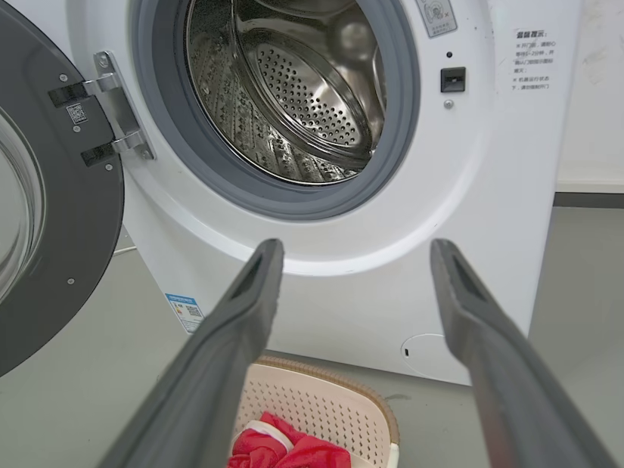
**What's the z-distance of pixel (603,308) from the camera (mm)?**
652 millimetres

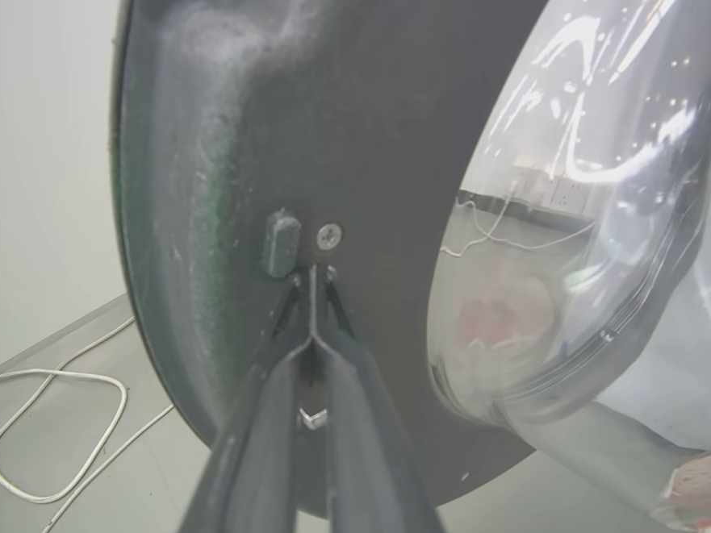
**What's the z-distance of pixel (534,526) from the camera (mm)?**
544 millimetres

